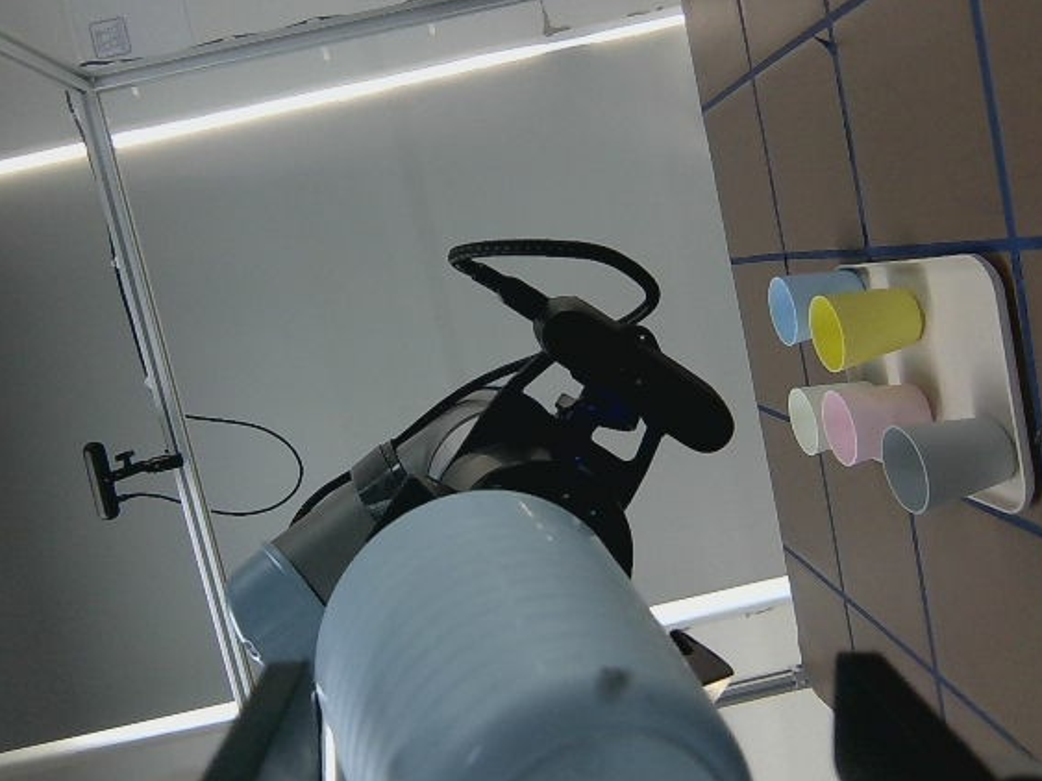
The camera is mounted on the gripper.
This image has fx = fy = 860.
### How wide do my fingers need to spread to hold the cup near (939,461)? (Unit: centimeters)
6.4

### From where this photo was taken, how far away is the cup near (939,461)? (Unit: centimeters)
69.8

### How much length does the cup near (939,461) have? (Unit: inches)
4.1

